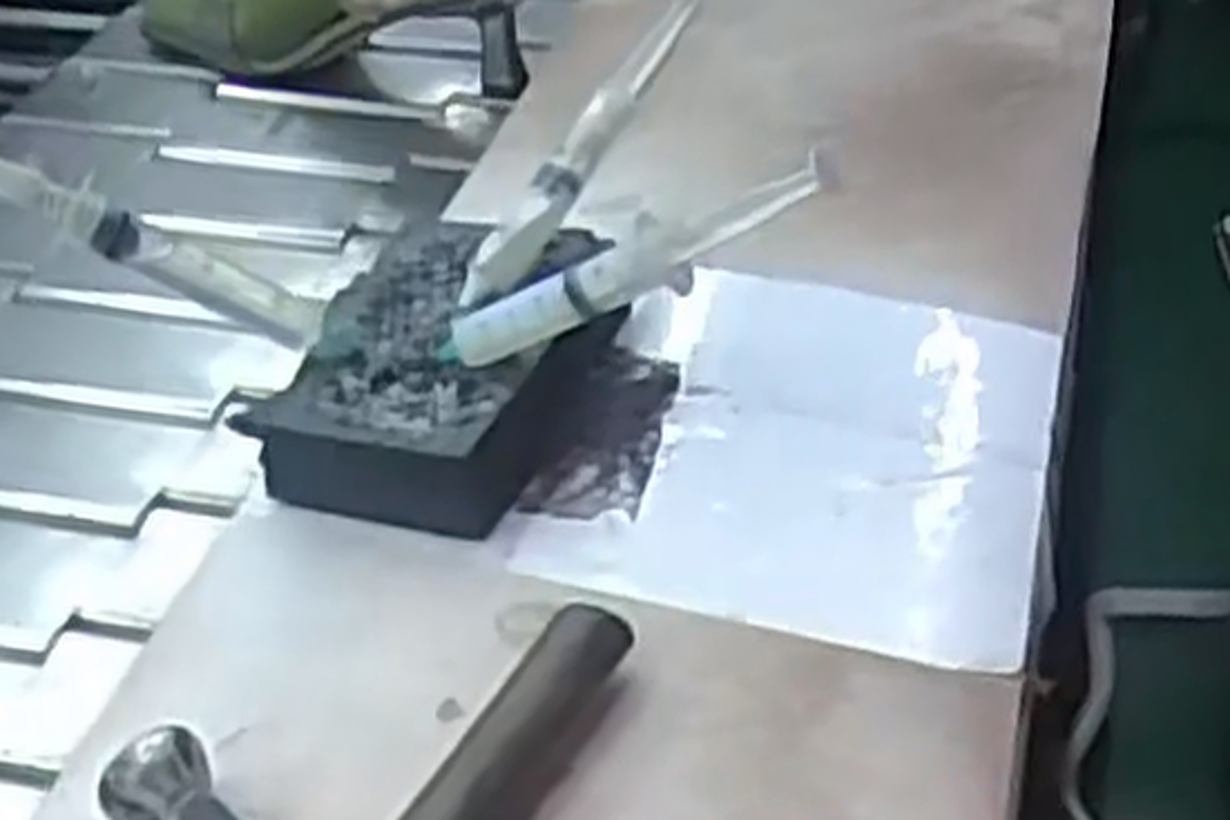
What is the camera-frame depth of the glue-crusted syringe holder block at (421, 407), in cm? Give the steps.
Opposite edges: (478, 226), (299, 507)
Actual size across the view ≈ 11.1 cm
Size in the image = √((478 − 299)² + (507 − 226)²) = 333 px
Focal length ≈ 1710 px
Depth = focal length × actual size ÷ size in the image = 1710 × 11.1 ÷ 333 = 57.0 cm
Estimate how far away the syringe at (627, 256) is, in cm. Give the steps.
Opposite edges: (446, 357), (834, 165)
Actual size across the view ≈ 13.0 cm
Size in the image = √((834 − 446)² + (357 − 165)²) = 433 px
Depth = focal length × actual size ÷ size in the image = 1710 × 13.0 ÷ 433 = 51.3 cm
